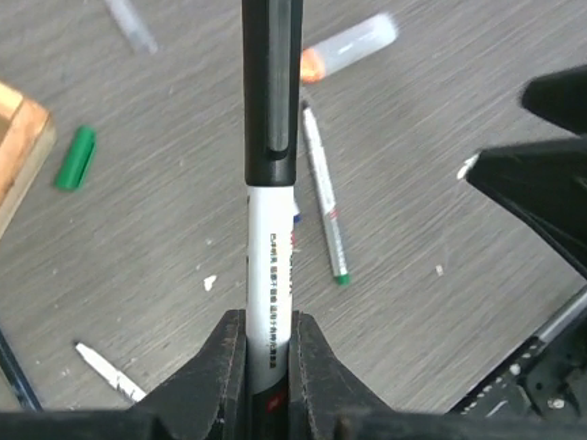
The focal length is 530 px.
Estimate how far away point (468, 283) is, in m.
0.430
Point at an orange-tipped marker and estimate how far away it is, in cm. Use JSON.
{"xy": [371, 35], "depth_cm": 39.3}
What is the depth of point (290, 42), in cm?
10.3
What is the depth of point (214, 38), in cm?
36.6
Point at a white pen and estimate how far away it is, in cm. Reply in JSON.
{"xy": [97, 361], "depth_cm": 32.9}
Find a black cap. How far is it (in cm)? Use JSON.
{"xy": [272, 6], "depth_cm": 10.1}
